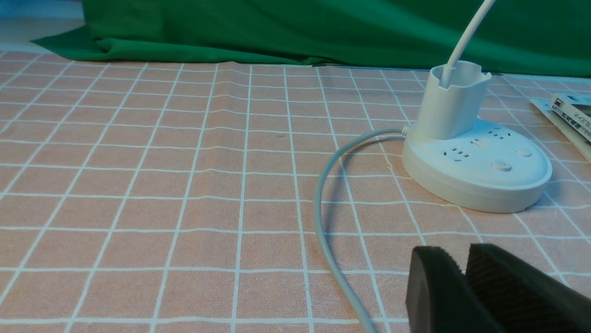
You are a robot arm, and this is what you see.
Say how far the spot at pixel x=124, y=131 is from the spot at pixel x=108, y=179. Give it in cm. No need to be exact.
approx 8 cm
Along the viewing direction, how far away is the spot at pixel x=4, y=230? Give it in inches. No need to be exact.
I'd estimate 12 in.
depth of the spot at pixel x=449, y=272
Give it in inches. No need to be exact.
It's roughly 4 in from the lens.
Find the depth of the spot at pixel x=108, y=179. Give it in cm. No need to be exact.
The depth is 37 cm.
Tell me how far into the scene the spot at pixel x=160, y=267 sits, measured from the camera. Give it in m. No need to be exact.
Roughly 0.29 m.
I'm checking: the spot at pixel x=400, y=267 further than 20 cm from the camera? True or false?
True.
